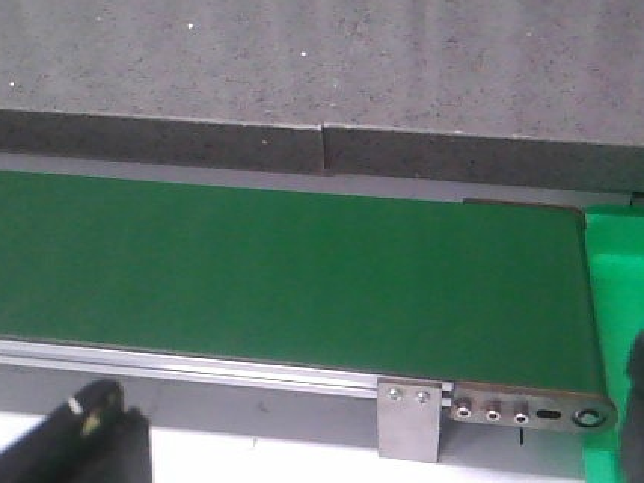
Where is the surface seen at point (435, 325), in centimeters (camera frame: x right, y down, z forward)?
(6.2, 4.6, 40.8)

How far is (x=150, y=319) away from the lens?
0.42 m

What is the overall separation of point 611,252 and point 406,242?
18.1 cm

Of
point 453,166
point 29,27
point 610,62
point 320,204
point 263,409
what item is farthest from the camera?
point 29,27

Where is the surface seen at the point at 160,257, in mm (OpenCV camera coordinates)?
(-98, 9, 459)

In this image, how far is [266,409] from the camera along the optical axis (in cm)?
45.9

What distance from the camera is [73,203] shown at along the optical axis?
0.50 m

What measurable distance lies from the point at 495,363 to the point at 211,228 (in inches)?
7.81

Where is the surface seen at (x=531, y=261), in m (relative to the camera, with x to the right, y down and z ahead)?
(0.126, 0.012, 0.441)

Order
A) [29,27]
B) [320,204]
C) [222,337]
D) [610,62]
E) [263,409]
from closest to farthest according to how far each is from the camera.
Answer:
[222,337]
[263,409]
[320,204]
[610,62]
[29,27]

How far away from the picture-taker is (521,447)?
42.7cm

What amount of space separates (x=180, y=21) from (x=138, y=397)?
1.146ft

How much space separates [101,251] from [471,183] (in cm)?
25.6

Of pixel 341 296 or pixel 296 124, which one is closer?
pixel 341 296

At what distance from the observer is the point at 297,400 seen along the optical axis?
0.46m

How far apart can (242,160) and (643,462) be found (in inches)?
18.39

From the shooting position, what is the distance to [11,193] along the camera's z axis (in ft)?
1.69

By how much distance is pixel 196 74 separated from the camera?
0.59m

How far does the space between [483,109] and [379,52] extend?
0.392 feet

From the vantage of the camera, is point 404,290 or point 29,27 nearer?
point 404,290

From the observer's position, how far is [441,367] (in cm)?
38.5

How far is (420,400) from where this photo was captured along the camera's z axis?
38.6 cm

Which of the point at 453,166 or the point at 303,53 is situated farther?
the point at 303,53
